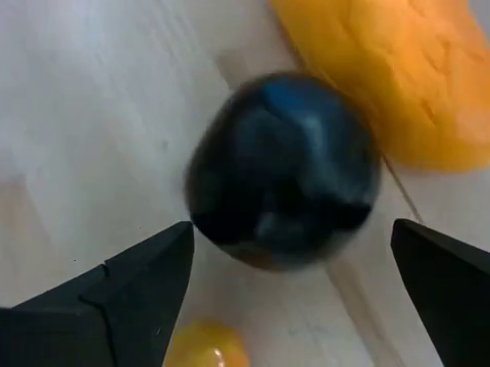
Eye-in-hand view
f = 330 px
Quick sanity check: is the dark ball at [282, 184] closer than 10 mm to the end effector tips?
Options: Yes | No
Answer:
No
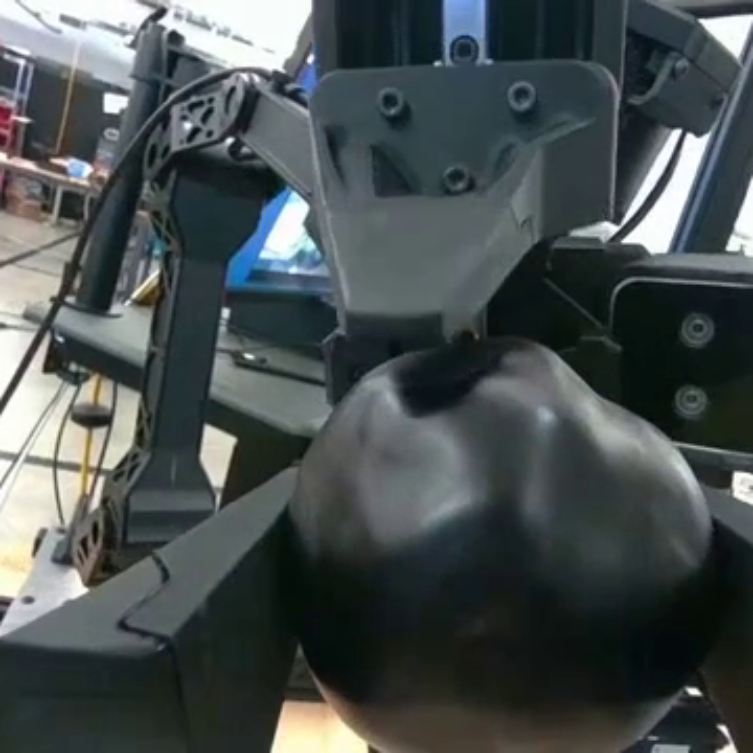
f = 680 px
Quick sanity check: is the dark ball closer than 21 mm to the end effector tips?
Options: Yes | No
Answer:
No
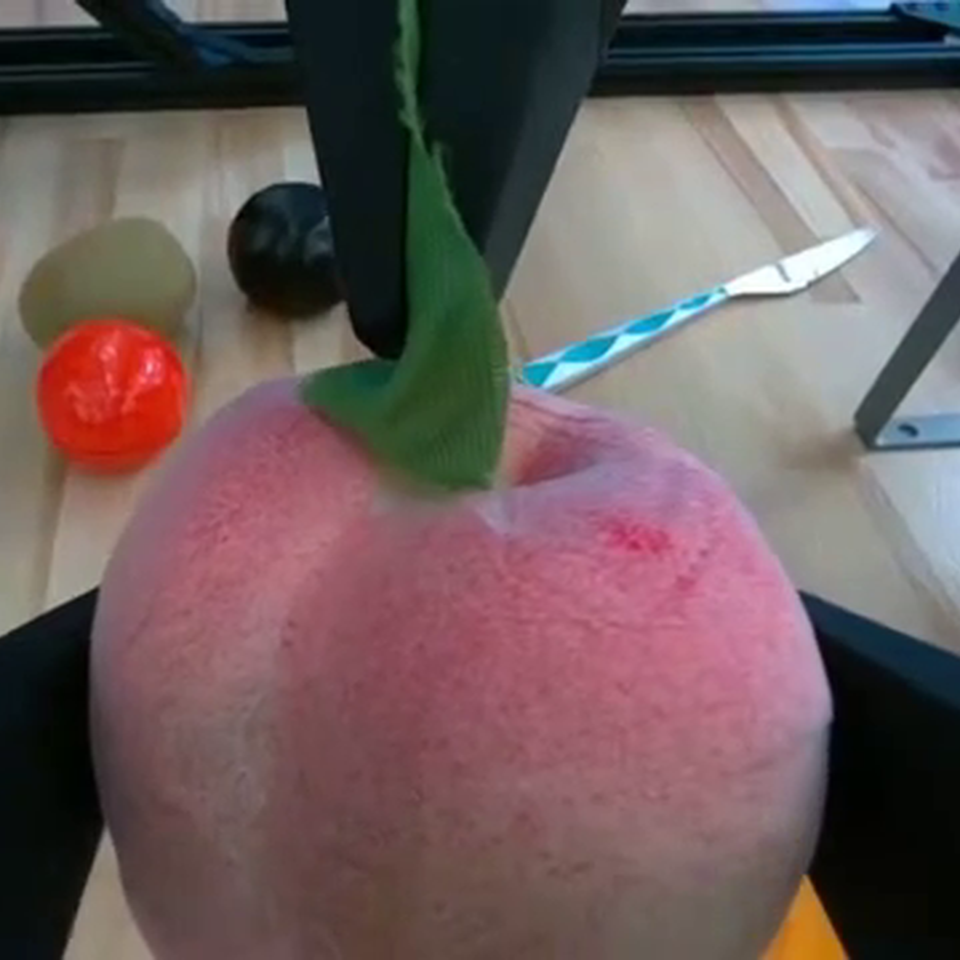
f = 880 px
Quick sanity check: is the pink peach closer than 110 mm to the end effector tips?
Options: Yes | No
Answer:
Yes
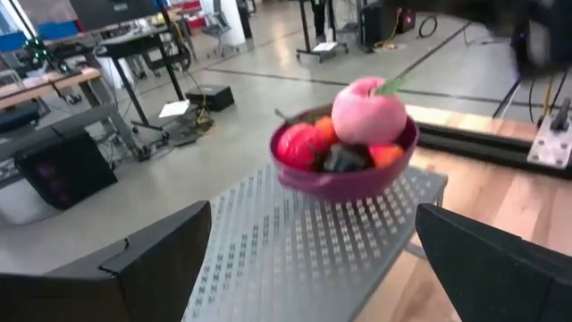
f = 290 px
Quick sanity check: is the red ball at [299, 145] closer than 140 mm to the end effector tips?
Options: Yes | No
Answer:
No
